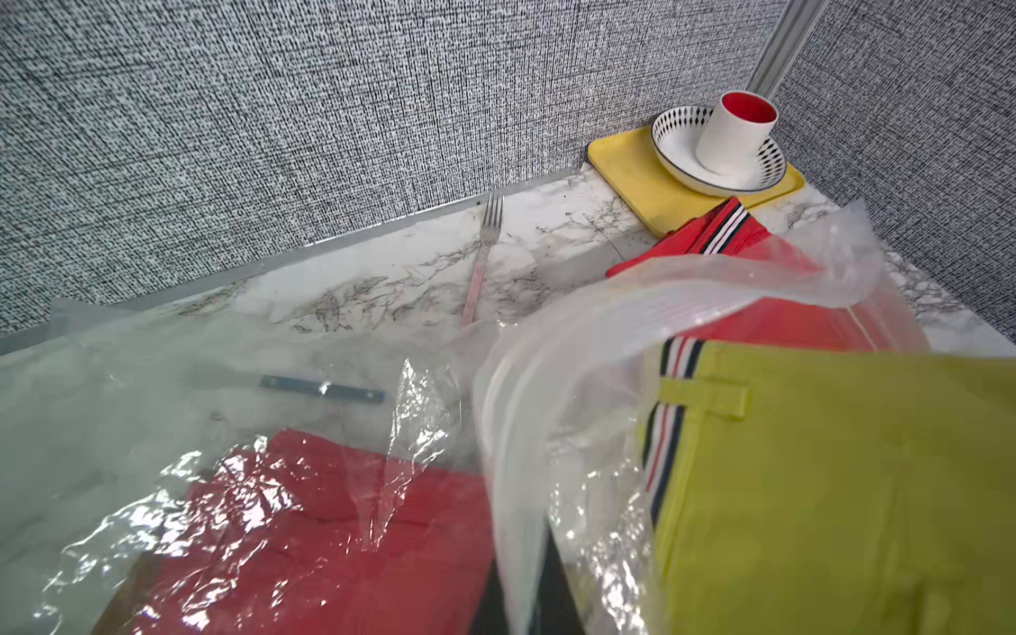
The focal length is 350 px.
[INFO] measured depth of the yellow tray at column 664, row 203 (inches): 19.8
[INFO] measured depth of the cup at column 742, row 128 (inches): 19.1
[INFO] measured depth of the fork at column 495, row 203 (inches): 18.9
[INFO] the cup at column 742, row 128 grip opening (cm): 7.9
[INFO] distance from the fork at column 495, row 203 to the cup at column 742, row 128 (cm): 35.2
